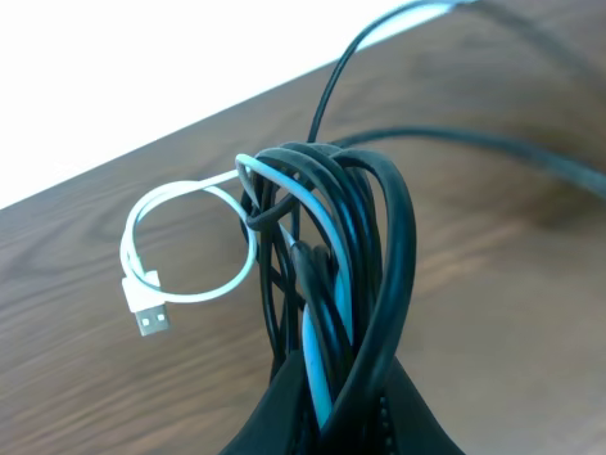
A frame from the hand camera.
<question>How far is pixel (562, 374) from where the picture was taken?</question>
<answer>It's 332 mm away.</answer>
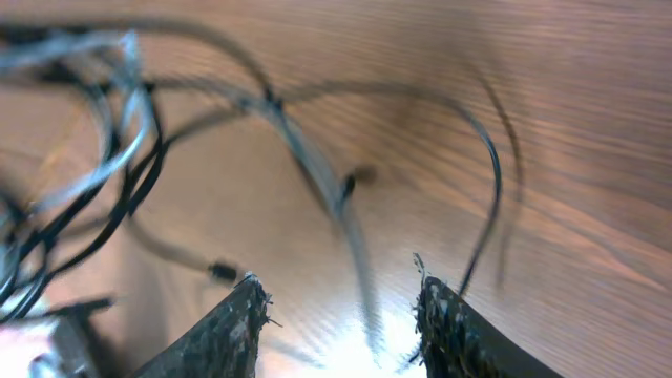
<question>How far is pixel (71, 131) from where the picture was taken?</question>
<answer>It's 739 mm away.</answer>
